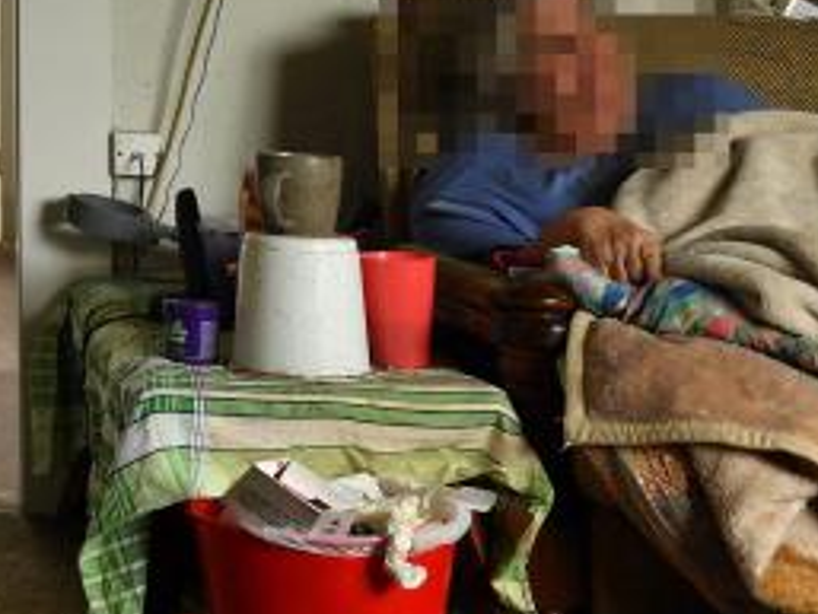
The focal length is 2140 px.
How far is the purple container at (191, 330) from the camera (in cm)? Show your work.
Edges: (191, 296), (191, 365)
Real span ≈ 7.8 cm
Apparent span = 365 - 296 = 69 px
Distance from the camera = focal length · real span / apparent span = 2140 · 7.8 / 69 = 241.9 cm
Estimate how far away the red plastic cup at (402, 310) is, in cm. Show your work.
Edges: (398, 248), (398, 371)
Real span ≈ 14.0 cm
Apparent span = 371 - 248 = 123 px
Distance from the camera = focal length · real span / apparent span = 2140 · 14.0 / 123 = 243.6 cm
